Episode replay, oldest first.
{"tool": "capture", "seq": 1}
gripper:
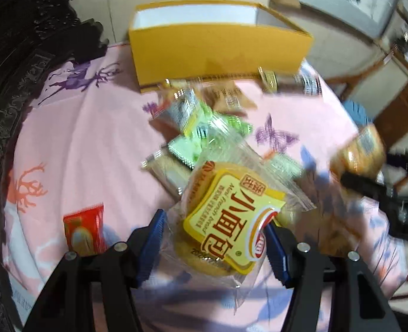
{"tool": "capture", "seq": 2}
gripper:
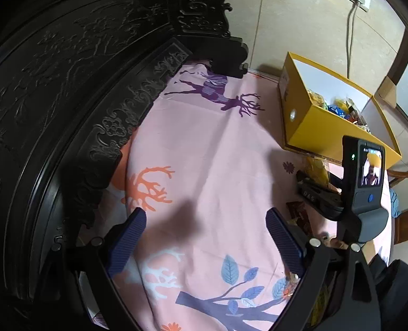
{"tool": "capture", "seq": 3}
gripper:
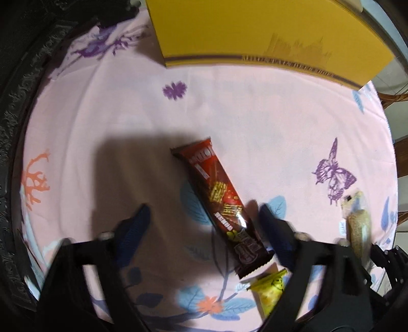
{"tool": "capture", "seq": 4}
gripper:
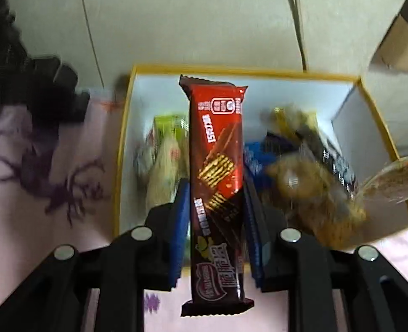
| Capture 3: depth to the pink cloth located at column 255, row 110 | 14.7cm |
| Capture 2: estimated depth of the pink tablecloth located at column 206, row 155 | 28.7cm |
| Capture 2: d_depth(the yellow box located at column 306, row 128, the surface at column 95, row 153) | 4.0cm |
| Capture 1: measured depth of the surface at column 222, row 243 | 8.3cm |
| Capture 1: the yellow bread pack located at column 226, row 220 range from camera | 8.6cm |
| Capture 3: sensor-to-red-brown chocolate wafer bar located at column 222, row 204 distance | 11.4cm |
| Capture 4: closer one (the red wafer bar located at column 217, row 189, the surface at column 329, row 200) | The red wafer bar located at column 217, row 189 |
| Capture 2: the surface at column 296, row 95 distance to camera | 24.8cm |
